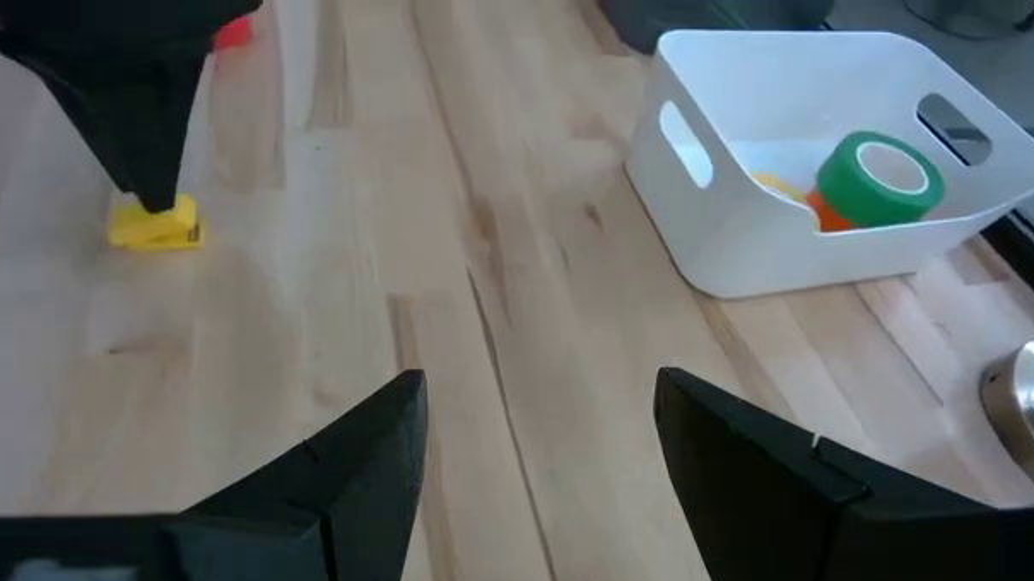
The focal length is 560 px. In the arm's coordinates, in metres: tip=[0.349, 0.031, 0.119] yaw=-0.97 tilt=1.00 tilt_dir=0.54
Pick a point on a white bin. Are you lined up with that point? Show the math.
White bin: pixel (710, 240)
Going straight down, the gripper lands at: (495, 559)
Offset right in the picture ~ 0.104 m
Offset up in the picture ~ 0.147 m
Picture right, in the arm's axes = (cos(yaw), sin(yaw)) = (cos(-0.97), sin(-0.97)) = (0.565, -0.825)
Picture up, in the arm's axes = (-sin(yaw), cos(yaw)) = (0.825, 0.565)
Move = offset right * picture right + offset up * picture up = 0.104 * (0.565, -0.825) + 0.147 * (0.825, 0.565) = (0.180, -0.003) m
New position = tip + move = (0.349, 0.031) + (0.180, -0.003) = (0.529, 0.028) m
Length of the move = sqrt(0.180**2 + (-0.003)**2) = 0.180 m
Lined up (within 0.02 m)? 0.180 >= 0.02, so no
